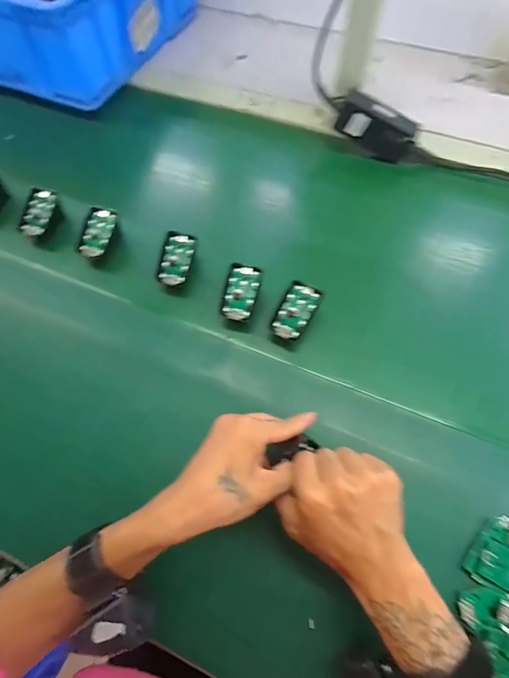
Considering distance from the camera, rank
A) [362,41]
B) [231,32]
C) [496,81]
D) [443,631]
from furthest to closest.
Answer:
[231,32] > [496,81] > [362,41] > [443,631]

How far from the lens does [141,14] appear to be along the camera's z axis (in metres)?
0.681

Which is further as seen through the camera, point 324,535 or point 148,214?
point 148,214

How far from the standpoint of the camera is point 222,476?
0.283 m

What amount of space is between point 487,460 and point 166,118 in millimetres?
926

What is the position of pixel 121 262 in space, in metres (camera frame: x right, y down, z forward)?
(-0.304, -0.173, 0.846)

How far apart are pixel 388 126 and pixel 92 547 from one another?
0.611 meters

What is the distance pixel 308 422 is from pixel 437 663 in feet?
0.622

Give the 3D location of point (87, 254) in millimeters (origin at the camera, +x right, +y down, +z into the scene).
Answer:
(-225, -112, 495)

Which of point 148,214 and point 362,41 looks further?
point 148,214

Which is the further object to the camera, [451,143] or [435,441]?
[435,441]

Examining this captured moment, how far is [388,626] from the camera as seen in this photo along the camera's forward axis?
0.868 feet

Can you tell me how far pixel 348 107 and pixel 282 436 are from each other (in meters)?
0.483

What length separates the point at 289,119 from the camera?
660mm

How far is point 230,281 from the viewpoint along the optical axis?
0.450m

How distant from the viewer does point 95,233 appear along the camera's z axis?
0.492 meters

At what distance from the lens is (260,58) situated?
27.98 inches

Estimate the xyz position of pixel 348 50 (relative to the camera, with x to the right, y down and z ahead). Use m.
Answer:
(0.123, -0.380, 0.514)

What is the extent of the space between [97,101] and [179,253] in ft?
1.282

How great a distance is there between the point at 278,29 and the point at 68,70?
398 millimetres

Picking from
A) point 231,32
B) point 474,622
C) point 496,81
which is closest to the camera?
point 474,622

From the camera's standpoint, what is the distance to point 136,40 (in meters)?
0.693

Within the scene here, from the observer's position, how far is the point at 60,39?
0.580 meters
